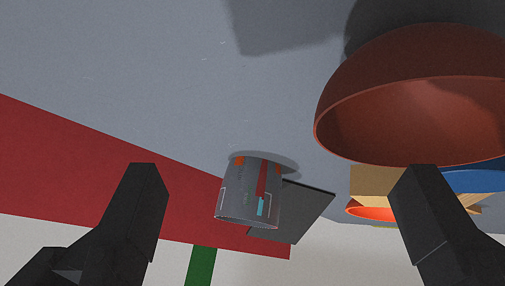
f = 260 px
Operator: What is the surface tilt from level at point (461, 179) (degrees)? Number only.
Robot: 0
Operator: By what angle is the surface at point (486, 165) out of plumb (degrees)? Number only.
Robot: 0
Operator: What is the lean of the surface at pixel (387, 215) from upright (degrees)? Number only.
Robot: 27
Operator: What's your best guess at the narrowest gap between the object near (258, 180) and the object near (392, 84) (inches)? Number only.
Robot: 6.6
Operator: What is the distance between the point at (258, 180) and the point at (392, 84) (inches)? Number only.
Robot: 9.5
